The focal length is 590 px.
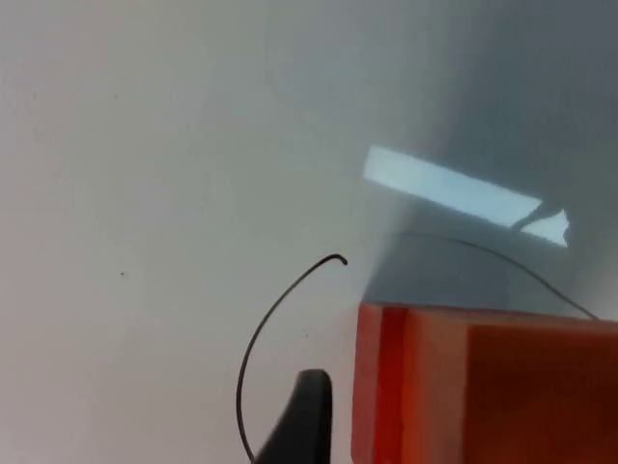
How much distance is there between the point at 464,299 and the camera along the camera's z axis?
0.654 feet

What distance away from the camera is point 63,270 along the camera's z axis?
0.20 meters

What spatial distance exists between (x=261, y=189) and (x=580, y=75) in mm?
117

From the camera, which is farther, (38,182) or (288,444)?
(38,182)

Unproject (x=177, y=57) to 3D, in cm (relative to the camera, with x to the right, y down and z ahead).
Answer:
(-4.7, -6.4, 20.7)

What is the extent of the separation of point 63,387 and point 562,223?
0.18 m

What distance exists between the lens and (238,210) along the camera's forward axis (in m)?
0.20

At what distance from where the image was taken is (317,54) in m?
0.21

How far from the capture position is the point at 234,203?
0.664 ft

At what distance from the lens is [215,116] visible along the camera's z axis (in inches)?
8.08

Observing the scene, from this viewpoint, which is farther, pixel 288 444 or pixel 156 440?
pixel 156 440

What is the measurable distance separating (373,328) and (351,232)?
48mm

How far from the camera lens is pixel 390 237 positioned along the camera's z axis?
201 millimetres

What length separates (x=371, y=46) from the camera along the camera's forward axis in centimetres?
20.7

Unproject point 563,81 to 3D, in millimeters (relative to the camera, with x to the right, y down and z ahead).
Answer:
(87, -56, 207)

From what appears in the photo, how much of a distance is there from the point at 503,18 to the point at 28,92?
0.548 feet

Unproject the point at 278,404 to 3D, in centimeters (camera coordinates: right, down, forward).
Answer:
(-1.1, 5.3, 19.7)

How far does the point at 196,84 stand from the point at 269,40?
0.03 m

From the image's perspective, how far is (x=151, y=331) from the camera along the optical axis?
0.20m

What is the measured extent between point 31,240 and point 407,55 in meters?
0.14
